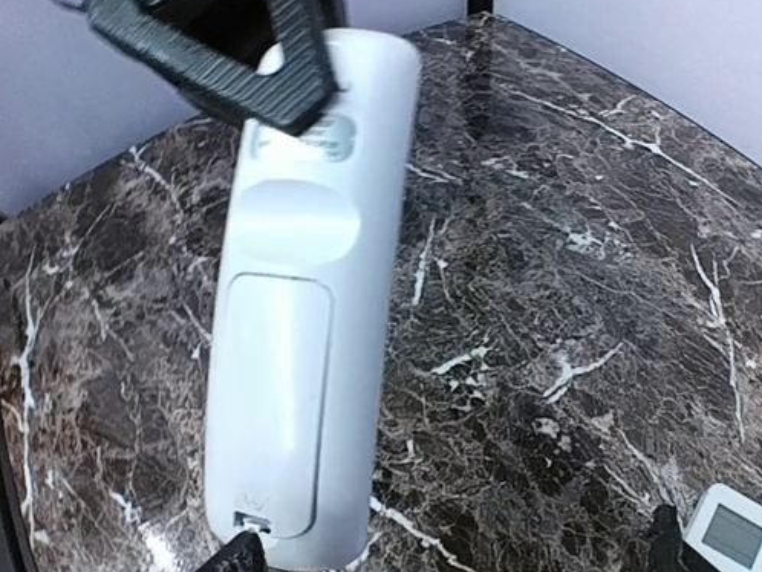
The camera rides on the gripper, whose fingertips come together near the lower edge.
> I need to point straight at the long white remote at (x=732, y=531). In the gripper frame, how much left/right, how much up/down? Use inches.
Shift 6.2 in right and 5.5 in down.
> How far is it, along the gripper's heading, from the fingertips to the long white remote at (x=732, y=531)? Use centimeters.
10.4 cm along the approach axis.
